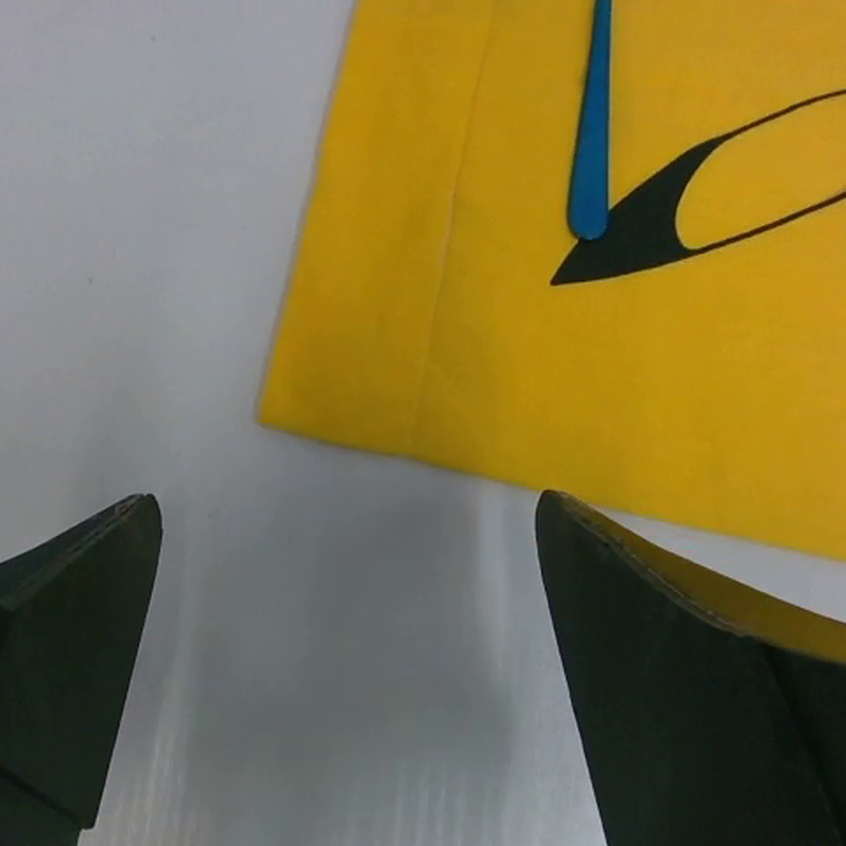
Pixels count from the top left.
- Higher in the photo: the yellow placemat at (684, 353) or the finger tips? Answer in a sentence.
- The yellow placemat at (684, 353) is higher in the photo.
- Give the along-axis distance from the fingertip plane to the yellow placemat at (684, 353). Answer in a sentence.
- The remaining forward travel before the fingers are even with the yellow placemat at (684, 353) is 0.053 metres.
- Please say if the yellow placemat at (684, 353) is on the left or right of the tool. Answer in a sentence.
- To reach the yellow placemat at (684, 353), the hand has to go right.
